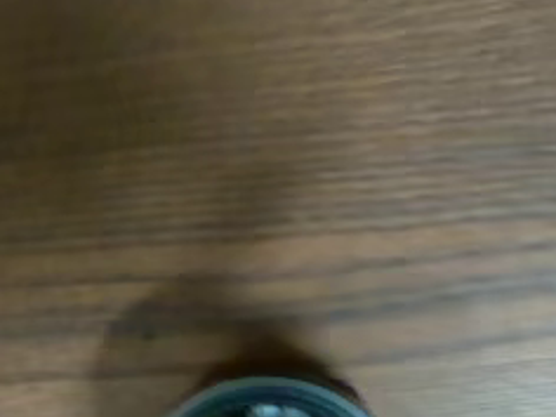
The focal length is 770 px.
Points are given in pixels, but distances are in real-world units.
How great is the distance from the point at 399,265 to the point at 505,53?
1.94 inches

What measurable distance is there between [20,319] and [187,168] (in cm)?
4.9

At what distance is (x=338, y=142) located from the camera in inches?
6.41

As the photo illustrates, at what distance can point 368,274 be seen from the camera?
0.536ft

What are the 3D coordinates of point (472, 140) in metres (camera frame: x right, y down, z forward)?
(0.041, -0.014, 0.163)

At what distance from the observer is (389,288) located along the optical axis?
0.164m

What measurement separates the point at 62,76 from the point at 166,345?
6.1cm

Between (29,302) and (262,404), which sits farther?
(29,302)

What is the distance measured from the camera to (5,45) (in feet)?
0.530

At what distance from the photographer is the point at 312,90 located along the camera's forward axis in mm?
162

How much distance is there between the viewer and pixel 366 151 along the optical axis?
0.163 meters

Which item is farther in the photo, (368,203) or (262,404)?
(368,203)

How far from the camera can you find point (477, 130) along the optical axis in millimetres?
163

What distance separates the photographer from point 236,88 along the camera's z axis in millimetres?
162

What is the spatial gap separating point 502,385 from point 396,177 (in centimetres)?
5.0

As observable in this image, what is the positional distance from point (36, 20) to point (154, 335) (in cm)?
7.2

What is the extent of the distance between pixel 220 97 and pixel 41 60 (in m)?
0.039

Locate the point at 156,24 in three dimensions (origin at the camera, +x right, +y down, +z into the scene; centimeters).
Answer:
(-2.6, -3.9, 16.2)

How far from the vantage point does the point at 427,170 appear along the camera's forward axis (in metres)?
0.163

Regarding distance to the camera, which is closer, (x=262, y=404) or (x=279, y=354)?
(x=262, y=404)

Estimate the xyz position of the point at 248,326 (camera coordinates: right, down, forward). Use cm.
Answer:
(-0.6, 2.5, 16.4)
